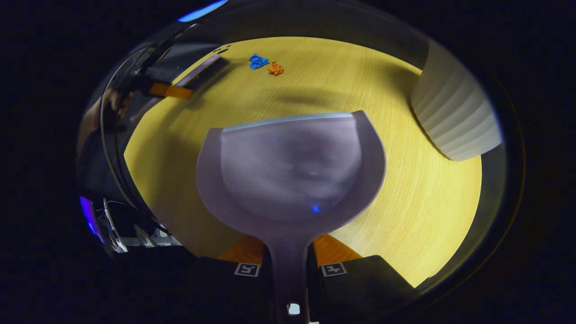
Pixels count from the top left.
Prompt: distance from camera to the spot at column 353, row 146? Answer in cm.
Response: Roughly 15.7 centimetres.

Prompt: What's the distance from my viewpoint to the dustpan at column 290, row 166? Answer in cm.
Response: Somewhere near 16.2 centimetres.

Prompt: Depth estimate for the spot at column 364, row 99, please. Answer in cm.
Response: 18.2 centimetres.

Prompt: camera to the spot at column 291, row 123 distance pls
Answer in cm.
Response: Roughly 16.2 centimetres from the viewpoint.

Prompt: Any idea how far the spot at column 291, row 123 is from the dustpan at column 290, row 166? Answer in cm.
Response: It's about 5.7 centimetres.

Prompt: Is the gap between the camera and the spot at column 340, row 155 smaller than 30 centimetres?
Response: yes

